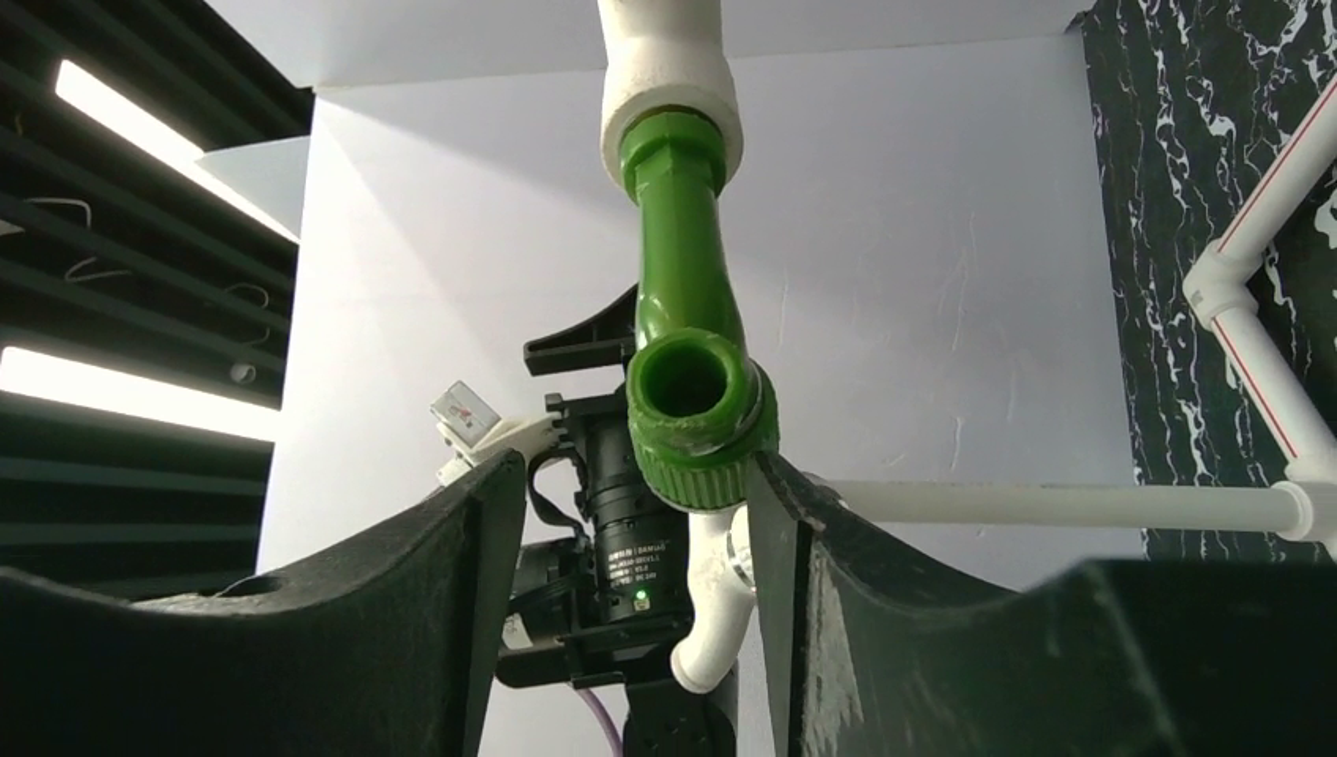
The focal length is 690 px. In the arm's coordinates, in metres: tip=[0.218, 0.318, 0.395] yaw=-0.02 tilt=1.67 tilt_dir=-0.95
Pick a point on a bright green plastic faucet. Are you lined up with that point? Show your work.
Bright green plastic faucet: at (685, 387)
Where the gripper would land, going straight down: right of the picture
Error right in the picture ~ -0.009 m
Error up in the picture ~ -0.016 m
Picture right, in the arm's axes = (cos(yaw), sin(yaw)) = (cos(-0.02), sin(-0.02)) = (1.000, -0.020)
Picture up, in the arm's axes = (-sin(yaw), cos(yaw)) = (0.020, 1.000)
Move = error right * picture right + error up * picture up = -0.009 * (1.000, -0.020) + (-0.016) * (0.020, 1.000) = (-0.009, -0.016) m
New position = tip + move = (0.218, 0.318) + (-0.009, -0.016) = (0.209, 0.302) m
Length of the move = sqrt((-0.009)**2 + (-0.016)**2) = 0.018 m
Lined up (within 0.02 m)? 0.018 < 0.02, so yes
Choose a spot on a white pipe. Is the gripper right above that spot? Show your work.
White pipe: at (703, 655)
Where the gripper would land, going straight down: right of the picture
Error right in the picture ~ 0.120 m, ignoring height (the point only appears left of the landing spot because of the viewpoint)
Error up in the picture ~ 0.081 m
Picture right, in the arm's axes = (cos(yaw), sin(yaw)) = (cos(-0.02), sin(-0.02)) = (1.000, -0.020)
Picture up, in the arm's axes = (-sin(yaw), cos(yaw)) = (0.020, 1.000)
Move = error right * picture right + error up * picture up = 0.120 * (1.000, -0.020) + 0.081 * (0.020, 1.000) = (0.122, 0.079) m
New position = tip + move = (0.218, 0.318) + (0.122, 0.079) = (0.340, 0.397) m
Length of the move = sqrt(0.122**2 + 0.079**2) = 0.145 m
Lined up (within 0.02 m)? 0.145 >= 0.02, so no
